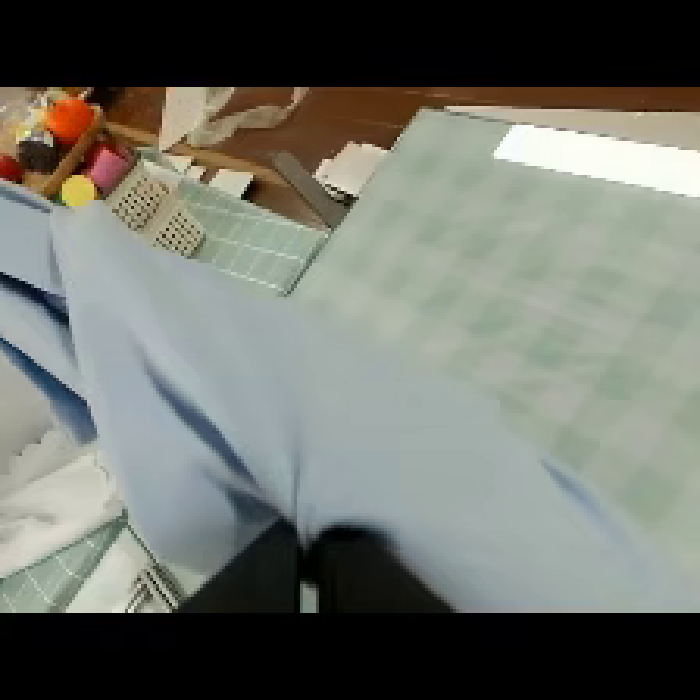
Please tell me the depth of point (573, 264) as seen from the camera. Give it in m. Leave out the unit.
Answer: 0.698
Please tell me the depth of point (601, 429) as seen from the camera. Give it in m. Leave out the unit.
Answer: 0.613
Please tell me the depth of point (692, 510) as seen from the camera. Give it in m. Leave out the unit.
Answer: 0.548
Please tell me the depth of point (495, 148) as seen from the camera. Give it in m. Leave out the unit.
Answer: 0.826
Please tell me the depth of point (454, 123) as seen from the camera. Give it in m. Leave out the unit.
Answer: 0.887
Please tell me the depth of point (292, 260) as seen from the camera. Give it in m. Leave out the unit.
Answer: 0.978
